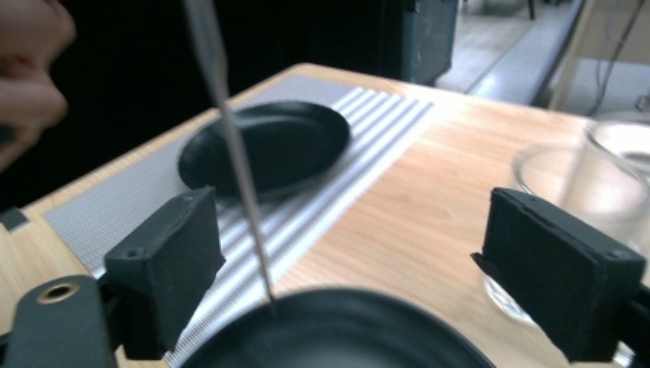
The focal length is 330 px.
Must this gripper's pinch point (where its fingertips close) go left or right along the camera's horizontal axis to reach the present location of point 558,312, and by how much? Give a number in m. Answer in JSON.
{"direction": "right", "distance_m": 0.042}

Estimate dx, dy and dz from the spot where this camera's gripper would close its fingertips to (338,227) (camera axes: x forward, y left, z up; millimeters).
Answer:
(207, -5, -36)

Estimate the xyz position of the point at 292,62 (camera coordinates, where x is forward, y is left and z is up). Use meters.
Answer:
(1.546, 0.147, 0.566)

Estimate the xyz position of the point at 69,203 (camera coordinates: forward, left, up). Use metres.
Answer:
(0.402, 0.309, -0.024)

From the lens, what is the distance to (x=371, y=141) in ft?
1.396

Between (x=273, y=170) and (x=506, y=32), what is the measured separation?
9.270ft

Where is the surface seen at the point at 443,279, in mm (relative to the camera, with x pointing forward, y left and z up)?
(264, -95, -76)

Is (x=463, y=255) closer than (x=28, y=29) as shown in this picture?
No

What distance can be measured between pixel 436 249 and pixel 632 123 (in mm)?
158

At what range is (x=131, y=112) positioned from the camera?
3.439 ft

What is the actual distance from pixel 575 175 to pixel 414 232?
0.436 feet

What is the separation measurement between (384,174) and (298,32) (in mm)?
1326

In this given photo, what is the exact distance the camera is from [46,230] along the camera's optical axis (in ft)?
1.208

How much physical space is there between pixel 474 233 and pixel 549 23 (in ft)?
10.008

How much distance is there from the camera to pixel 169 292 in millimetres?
69

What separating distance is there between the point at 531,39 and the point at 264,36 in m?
2.047

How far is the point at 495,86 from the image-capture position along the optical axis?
1.883 meters

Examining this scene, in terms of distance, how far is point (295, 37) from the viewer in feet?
4.973

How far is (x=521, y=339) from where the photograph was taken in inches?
8.75

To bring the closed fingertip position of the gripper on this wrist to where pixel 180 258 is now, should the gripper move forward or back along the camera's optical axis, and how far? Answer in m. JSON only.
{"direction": "back", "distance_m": 0.038}

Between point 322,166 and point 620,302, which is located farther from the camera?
point 322,166

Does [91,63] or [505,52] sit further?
[505,52]

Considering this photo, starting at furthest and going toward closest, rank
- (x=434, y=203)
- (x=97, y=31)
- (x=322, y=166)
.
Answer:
1. (x=97, y=31)
2. (x=322, y=166)
3. (x=434, y=203)

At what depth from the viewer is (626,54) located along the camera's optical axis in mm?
1187

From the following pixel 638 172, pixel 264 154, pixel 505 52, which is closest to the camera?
pixel 638 172

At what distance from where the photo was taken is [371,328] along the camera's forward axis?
21.6 cm

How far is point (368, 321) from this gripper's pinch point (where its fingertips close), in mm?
136
